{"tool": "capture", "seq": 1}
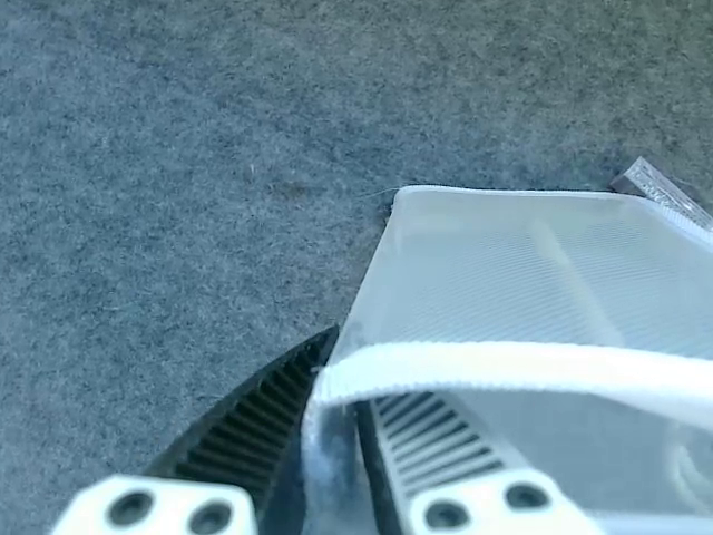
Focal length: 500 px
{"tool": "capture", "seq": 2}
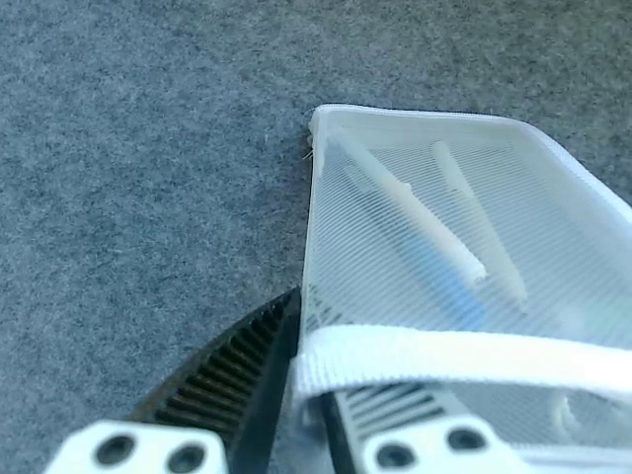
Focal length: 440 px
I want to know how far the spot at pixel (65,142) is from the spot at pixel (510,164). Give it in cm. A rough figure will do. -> 26 cm
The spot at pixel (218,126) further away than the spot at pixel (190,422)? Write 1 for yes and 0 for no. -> 1
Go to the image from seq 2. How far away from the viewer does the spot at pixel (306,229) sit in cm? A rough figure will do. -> 26 cm
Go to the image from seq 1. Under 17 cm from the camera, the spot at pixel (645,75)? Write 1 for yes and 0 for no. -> 0
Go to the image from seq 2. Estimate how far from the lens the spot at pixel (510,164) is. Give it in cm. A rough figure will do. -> 25 cm
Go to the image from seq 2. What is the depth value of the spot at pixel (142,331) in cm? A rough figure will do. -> 25 cm
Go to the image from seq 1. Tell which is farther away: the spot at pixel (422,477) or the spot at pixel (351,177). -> The spot at pixel (351,177)
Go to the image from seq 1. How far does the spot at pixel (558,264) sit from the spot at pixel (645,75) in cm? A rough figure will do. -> 13 cm
